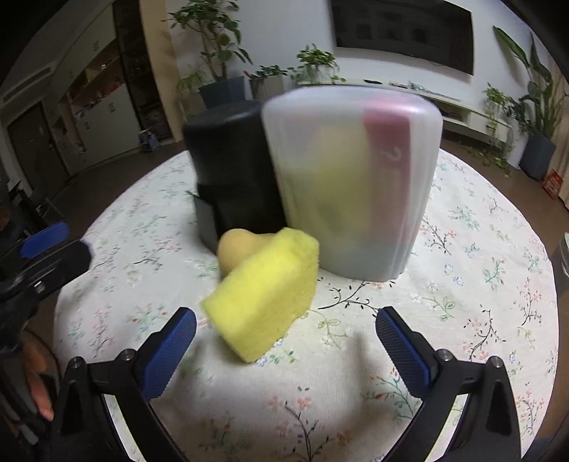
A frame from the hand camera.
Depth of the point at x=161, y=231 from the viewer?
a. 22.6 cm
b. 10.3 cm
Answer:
a.
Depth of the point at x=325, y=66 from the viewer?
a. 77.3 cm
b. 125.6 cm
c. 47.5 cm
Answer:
b.
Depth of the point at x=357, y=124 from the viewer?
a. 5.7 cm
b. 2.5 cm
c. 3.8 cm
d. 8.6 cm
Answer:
d.
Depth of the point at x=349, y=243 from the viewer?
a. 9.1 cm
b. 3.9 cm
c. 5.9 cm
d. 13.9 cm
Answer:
d.
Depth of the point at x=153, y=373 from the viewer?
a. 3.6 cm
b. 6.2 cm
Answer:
b.
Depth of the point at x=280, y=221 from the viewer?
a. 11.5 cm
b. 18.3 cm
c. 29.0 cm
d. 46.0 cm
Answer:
b.
